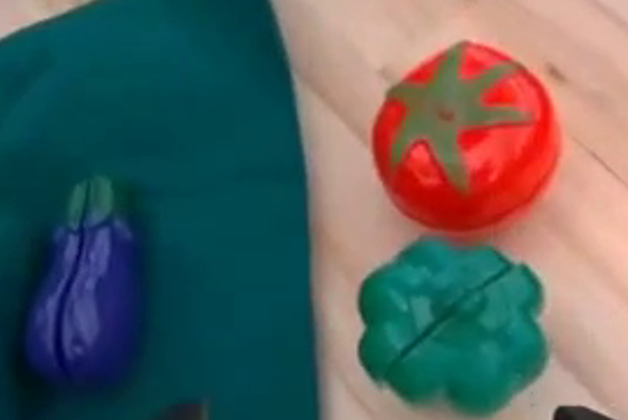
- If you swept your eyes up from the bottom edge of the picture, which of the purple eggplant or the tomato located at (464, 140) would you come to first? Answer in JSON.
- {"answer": "the purple eggplant"}
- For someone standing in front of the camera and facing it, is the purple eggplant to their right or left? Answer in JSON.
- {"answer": "right"}
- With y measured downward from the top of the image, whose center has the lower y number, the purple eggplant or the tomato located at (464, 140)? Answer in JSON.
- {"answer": "the tomato"}
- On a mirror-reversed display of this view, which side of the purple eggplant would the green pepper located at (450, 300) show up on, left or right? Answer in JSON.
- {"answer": "left"}
